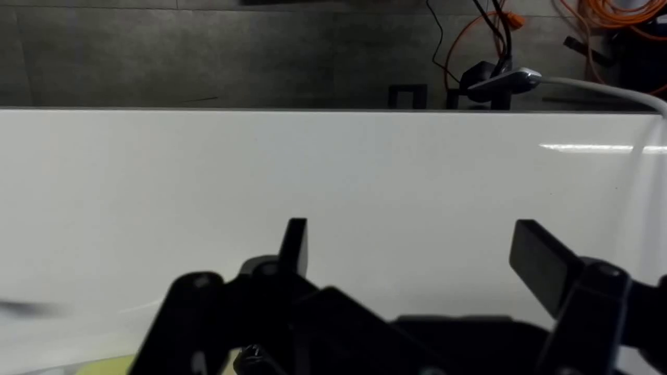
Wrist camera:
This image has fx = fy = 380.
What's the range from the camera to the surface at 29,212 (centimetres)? It's 38.2 cm away.
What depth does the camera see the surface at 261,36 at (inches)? Around 48.6 in.
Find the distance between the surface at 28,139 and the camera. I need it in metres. The depth is 0.363 m.
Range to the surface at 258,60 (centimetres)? Roughly 125.1 cm.
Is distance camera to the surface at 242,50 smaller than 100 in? Yes
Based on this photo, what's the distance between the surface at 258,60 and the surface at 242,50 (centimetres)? roughly 5.8 cm
